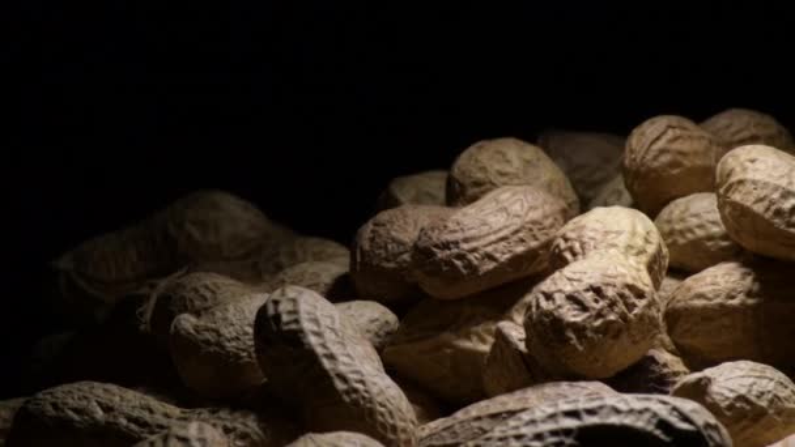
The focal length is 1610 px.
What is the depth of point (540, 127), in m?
0.335
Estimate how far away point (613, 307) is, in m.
0.237
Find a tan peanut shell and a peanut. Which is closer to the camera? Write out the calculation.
Tan peanut shell: pixel (166, 245), depth ≈ 31.6 cm
Peanut: pixel (488, 242), depth ≈ 25.8 cm
Comparison: 25.8 < 31.6
Answer: peanut
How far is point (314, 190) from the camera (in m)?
0.342
